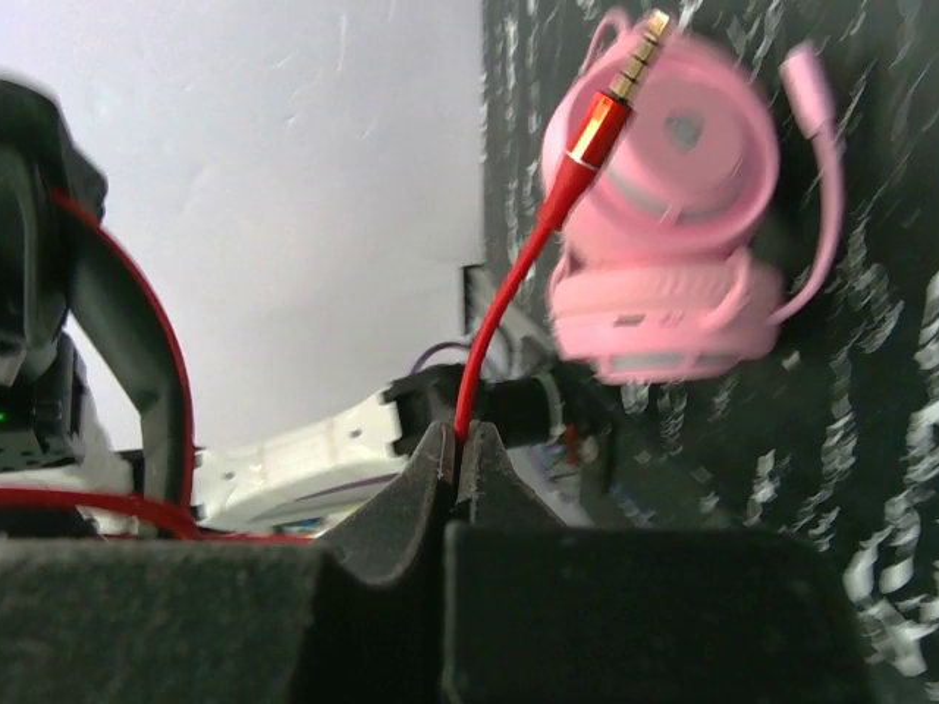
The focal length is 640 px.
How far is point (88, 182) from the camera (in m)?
0.198
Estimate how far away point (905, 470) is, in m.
0.246
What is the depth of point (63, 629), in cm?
3.0
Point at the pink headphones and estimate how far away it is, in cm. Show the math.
Pixel: (671, 307)
Edges: (624, 381), (808, 46)
Size in the image = √((808 - 624)² + (381 - 46)²) = 382 px
Actual size ≈ 15.1 cm
Distance from the camera = focal length × actual size / size in the image = 640 × 15.1 / 382 = 25.3 cm
